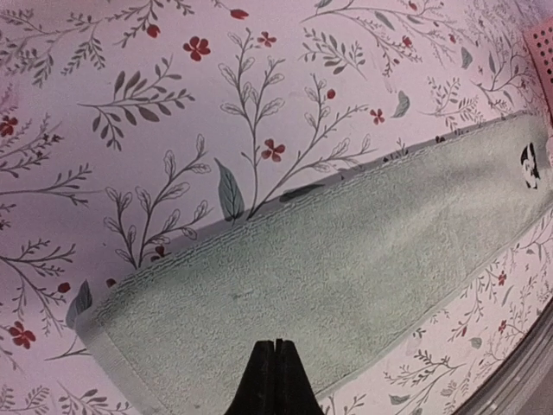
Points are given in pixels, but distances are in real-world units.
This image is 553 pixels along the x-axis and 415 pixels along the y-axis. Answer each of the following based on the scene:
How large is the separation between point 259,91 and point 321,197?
0.075 metres

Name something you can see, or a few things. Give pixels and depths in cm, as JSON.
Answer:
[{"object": "green towel", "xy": [346, 260], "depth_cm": 18.0}]

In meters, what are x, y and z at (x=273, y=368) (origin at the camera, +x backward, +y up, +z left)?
(-0.078, -0.049, 0.000)

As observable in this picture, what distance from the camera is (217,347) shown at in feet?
0.499

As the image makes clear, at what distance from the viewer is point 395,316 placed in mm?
191

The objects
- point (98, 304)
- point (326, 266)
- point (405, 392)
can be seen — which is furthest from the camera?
point (405, 392)

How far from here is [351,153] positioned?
0.186m

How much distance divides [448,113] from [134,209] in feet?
0.830

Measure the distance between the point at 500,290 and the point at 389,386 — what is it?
0.546 ft

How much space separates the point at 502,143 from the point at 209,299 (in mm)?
312

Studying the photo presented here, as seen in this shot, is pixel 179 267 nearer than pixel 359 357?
Yes

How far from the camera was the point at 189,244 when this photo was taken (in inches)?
6.10

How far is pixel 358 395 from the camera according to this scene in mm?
185

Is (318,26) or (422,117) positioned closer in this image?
(318,26)

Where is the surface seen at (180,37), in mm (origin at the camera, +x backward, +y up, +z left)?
(-155, 102, 57)

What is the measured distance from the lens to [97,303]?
0.137m

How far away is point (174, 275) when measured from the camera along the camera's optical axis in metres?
0.148

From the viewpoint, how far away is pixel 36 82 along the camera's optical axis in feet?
0.419
